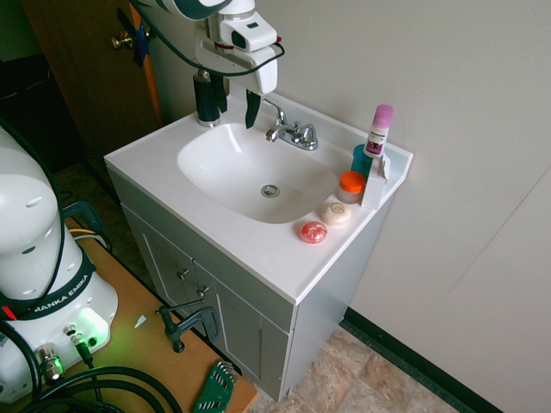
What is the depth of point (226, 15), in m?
0.54
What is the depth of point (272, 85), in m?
0.59
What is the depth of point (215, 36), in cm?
56.5
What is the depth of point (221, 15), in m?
0.54
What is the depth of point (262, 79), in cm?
57.1
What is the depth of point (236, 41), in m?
0.55
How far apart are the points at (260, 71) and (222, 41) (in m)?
0.09
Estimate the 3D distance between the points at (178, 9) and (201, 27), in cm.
16.1
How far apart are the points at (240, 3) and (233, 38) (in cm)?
5.0
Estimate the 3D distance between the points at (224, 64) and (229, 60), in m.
0.02
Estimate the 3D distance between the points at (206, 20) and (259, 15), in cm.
8.9
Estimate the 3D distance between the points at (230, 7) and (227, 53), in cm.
9.0
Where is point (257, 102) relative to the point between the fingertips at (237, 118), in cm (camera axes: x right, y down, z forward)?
4.7, -1.3, -6.5
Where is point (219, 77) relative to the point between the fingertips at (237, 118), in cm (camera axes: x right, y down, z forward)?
-3.1, -7.2, -4.2
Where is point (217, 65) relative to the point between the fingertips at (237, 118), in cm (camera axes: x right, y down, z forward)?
-2.9, -8.0, -7.5
